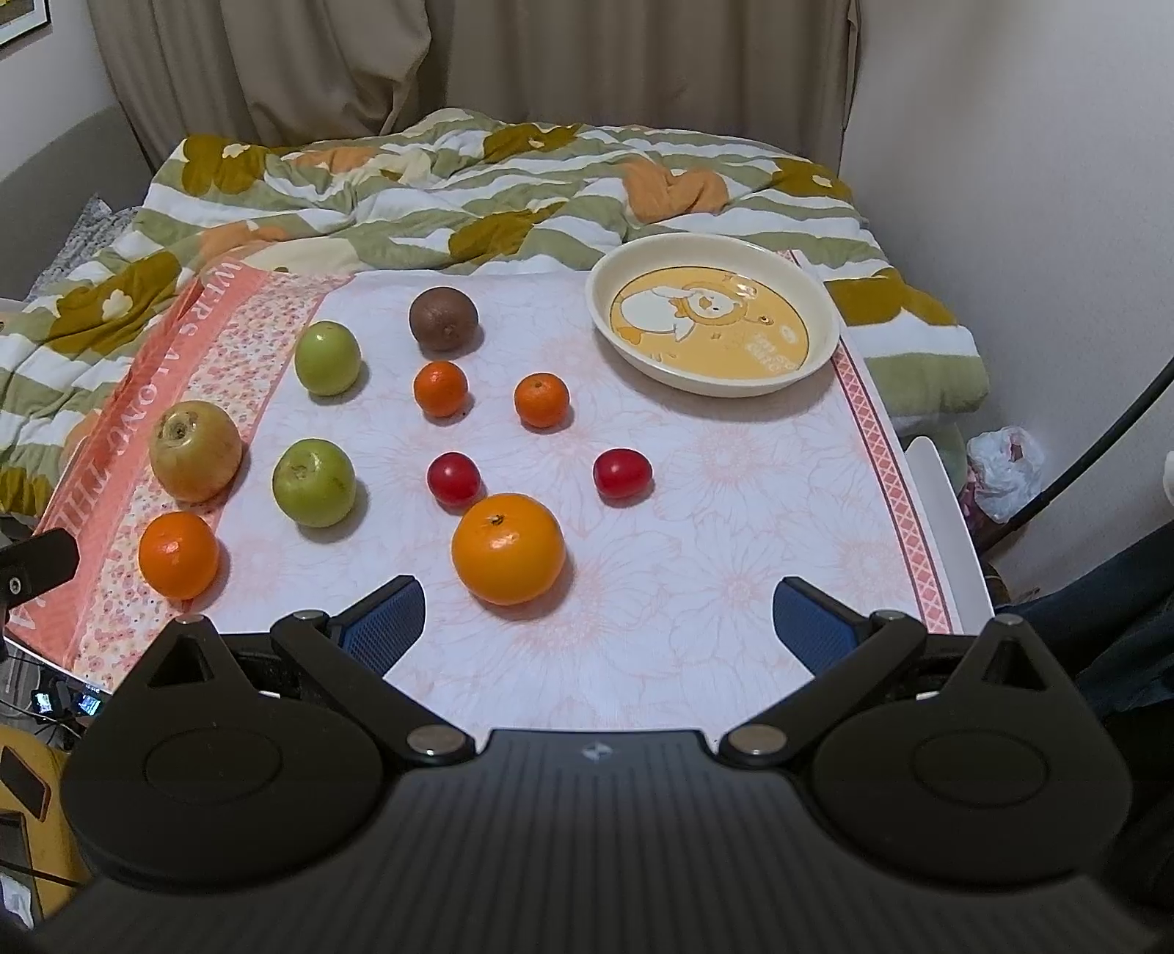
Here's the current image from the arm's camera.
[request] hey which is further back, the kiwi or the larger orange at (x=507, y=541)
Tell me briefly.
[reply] The kiwi.
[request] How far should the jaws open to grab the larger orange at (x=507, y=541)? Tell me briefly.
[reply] Close to 5.7 cm.
